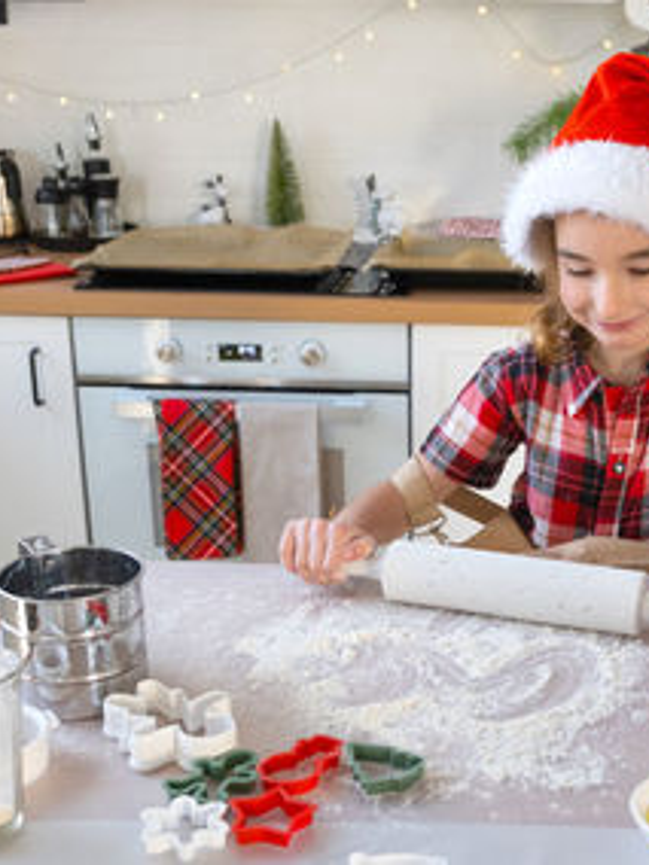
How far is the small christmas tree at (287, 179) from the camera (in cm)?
266.0
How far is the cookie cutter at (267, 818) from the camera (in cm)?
82.7
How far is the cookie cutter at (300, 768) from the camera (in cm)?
89.3
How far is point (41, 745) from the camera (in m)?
0.883
